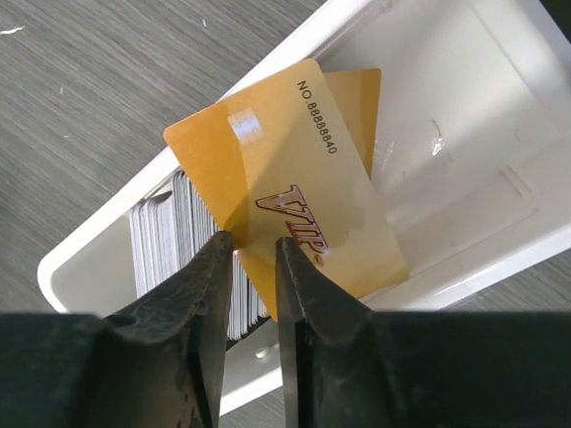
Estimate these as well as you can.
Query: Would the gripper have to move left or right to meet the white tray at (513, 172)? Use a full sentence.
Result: The lateral correction needed for the white tray is to the right.
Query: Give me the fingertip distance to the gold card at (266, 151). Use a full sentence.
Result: The separation between the fingertips and the gold card at (266, 151) measures 3.3 centimetres.
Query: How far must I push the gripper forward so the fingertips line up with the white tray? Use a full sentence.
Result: The approach-axis offset between the TCP and the white tray is 3.2 centimetres.
